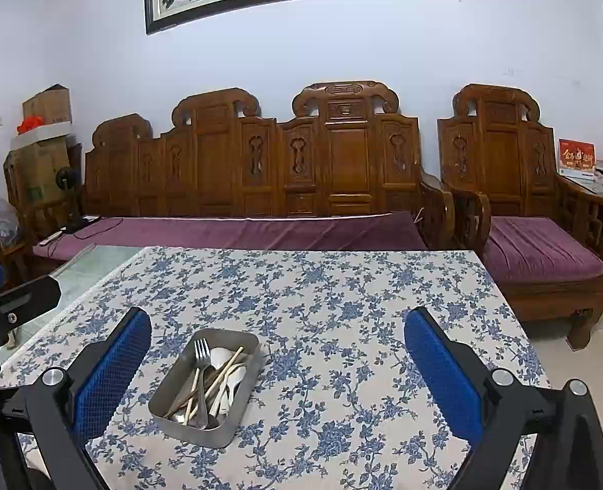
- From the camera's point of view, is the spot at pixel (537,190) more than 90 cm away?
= Yes
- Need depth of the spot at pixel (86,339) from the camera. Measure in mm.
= 557
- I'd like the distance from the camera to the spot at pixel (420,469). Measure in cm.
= 31
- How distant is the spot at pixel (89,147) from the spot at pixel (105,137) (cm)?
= 24
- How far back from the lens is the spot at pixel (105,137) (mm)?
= 1698
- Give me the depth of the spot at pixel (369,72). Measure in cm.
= 134
